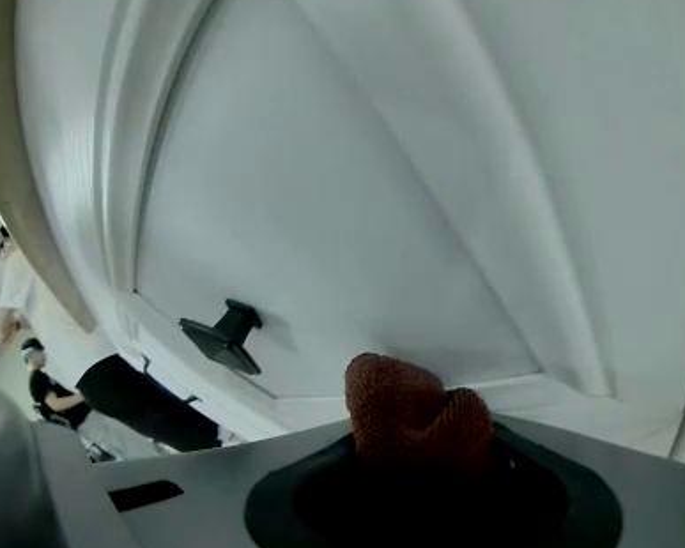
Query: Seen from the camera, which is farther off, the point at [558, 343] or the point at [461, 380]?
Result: the point at [461, 380]
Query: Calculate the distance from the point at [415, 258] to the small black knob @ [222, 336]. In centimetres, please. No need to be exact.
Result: approx. 8cm
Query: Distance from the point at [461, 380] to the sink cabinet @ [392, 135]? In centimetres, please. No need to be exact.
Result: approx. 9cm
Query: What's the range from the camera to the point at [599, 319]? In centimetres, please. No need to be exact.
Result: approx. 4cm
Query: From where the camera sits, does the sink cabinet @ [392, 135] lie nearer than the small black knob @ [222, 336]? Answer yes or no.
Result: yes
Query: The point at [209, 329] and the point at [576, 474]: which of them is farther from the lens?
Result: the point at [209, 329]
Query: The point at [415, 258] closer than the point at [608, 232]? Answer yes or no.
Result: no
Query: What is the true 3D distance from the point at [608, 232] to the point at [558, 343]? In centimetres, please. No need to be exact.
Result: approx. 4cm
